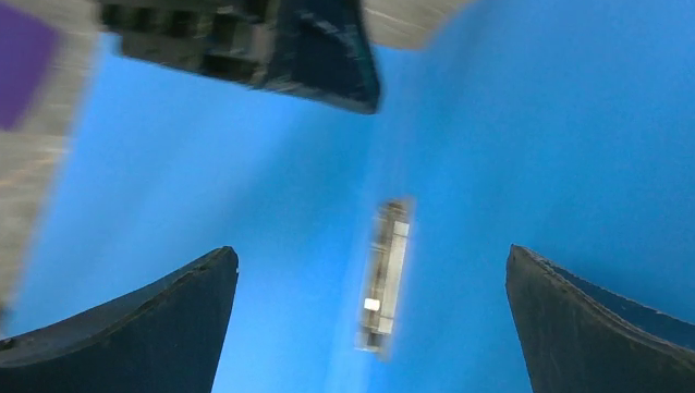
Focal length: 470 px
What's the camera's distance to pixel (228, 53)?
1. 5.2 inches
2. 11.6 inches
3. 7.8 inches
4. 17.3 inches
1

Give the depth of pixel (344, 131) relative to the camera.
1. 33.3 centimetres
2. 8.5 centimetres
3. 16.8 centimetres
1

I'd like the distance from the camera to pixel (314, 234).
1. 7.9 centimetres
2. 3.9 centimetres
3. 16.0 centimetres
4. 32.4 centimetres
4

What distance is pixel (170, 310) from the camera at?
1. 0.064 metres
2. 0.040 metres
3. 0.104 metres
3

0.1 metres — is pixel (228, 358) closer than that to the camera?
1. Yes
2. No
2

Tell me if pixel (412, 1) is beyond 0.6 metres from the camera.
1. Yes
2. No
2

